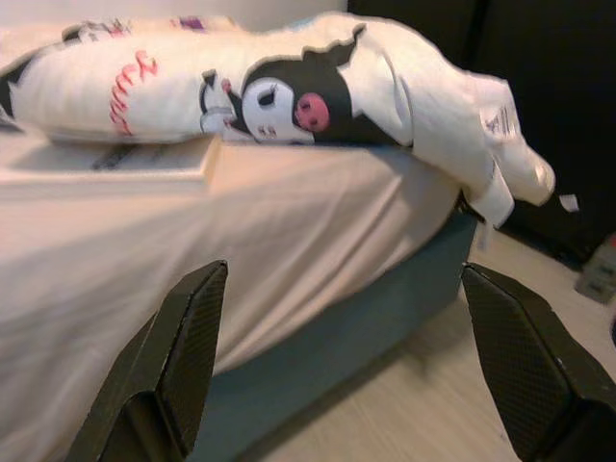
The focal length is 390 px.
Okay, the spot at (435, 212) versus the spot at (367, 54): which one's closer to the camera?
the spot at (367, 54)

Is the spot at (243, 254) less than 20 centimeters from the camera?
no

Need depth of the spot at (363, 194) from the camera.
44.7 centimeters

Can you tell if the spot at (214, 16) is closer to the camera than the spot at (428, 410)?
no

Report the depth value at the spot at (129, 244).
30.7 centimeters

